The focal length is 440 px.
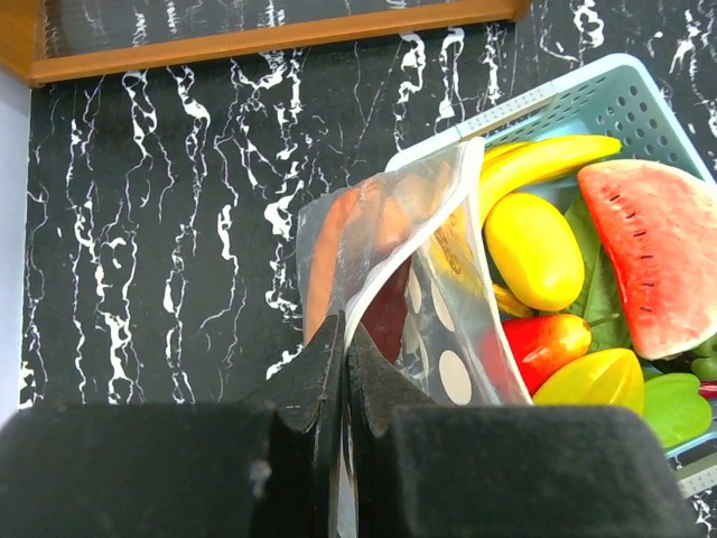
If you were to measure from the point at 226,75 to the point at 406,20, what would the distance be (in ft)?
0.59

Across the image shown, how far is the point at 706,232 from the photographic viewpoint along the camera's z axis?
292 mm

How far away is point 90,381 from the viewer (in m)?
0.41

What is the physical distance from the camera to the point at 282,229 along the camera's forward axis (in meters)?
0.41

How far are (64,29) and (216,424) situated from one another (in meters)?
0.57

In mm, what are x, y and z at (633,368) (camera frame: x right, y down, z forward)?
(185, 63, 284)

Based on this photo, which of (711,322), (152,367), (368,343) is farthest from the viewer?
(152,367)

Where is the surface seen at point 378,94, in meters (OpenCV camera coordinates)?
(0.027, -0.171, 0.421)

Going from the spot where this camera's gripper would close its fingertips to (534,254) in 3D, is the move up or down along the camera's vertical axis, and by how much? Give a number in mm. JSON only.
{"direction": "up", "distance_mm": 31}

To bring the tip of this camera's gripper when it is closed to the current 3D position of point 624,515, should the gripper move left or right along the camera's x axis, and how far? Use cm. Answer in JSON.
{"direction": "right", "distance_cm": 2.0}

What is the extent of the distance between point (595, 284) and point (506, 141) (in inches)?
5.42

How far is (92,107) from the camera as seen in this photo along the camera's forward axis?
0.44m

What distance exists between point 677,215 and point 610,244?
0.04 metres

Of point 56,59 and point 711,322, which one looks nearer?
point 711,322

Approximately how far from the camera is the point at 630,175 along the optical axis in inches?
12.77

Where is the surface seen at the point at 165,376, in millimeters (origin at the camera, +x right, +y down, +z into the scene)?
(-172, 96, 405)

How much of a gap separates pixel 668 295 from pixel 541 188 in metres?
0.13

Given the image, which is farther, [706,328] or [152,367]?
[152,367]

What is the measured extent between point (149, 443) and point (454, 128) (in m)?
0.33

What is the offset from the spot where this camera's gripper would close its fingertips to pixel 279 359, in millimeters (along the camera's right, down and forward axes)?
(-62, 60, 250)

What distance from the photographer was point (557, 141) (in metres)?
0.34

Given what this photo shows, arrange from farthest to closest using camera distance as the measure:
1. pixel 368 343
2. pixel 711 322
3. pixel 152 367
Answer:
pixel 152 367, pixel 711 322, pixel 368 343

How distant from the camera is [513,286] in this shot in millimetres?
313

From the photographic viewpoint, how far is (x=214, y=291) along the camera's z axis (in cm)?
41.1

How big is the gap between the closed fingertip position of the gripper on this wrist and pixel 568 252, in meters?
0.23

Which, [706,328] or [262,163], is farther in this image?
[262,163]

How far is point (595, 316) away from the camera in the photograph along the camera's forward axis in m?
0.33
